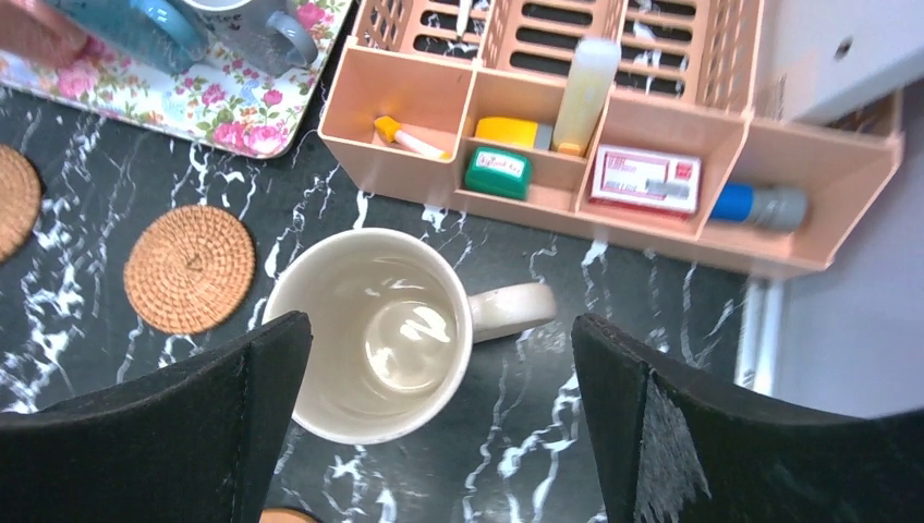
How far is the large cream ceramic mug from the closed-fingertip point along each camera axis (x right, y down, z forward)? Report x, y, z in centimetres, measured from the fingertips.
(-3.7, 2.3, 18.2)
